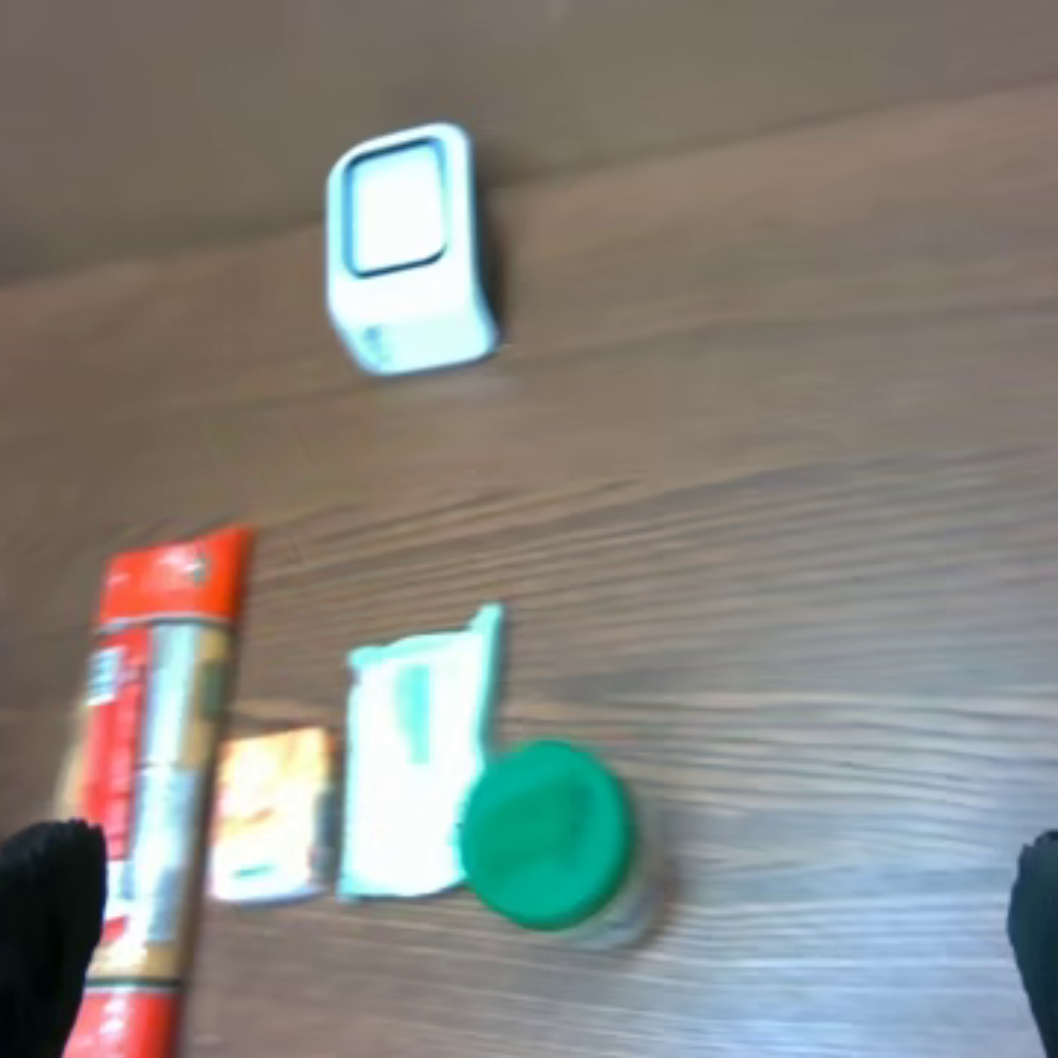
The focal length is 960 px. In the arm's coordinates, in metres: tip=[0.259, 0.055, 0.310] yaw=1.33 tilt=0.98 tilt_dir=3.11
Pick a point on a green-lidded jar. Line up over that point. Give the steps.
Green-lidded jar: at (559, 862)
Where the gripper would land: (815, 1021)
Offset right in the image ≈ -0.076 m
Offset up in the image ≈ 0.047 m
Image right, in the arm's axes = (cos(yaw), sin(yaw)) = (cos(1.33), sin(1.33)) = (0.238, 0.971)
Image up, in the arm's axes = (-sin(yaw), cos(yaw)) = (-0.971, 0.238)
Move = offset right × image right + offset up × image up = -0.076 × (0.238, 0.971) + 0.047 × (-0.971, 0.238) = (-0.064, -0.063) m
Goal = tip + move = (0.259, 0.055) + (-0.064, -0.063) = (0.195, -0.008) m
Length of the move = √((-0.064)² + (-0.063)²) = 0.090 m
Lined up before the move (within 0.02 m)? 0.090 ≥ 0.02, so no
